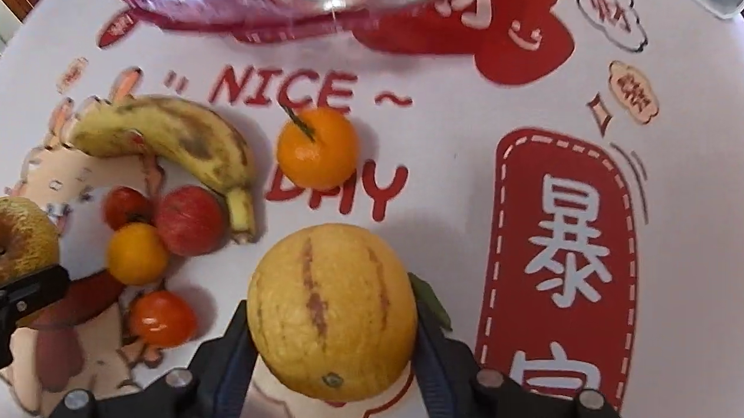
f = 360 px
Determine the physical width of the orange at (317, 148). Give it in m. Reply in plain English.
Close to 0.037 m.
Please tell me the depth of the orange at (317, 148) as seen from the camera. Give it in m. Reply in plain English.
Close to 0.152 m.
How far from the banana at (185, 132) is the orange at (317, 148) in m? Reply in plain English.
Straight line: 0.068 m.
How far into the scene is the banana at (185, 132), counting from the camera in m? Reply in plain English.
The camera is 0.164 m from the banana at (185, 132).
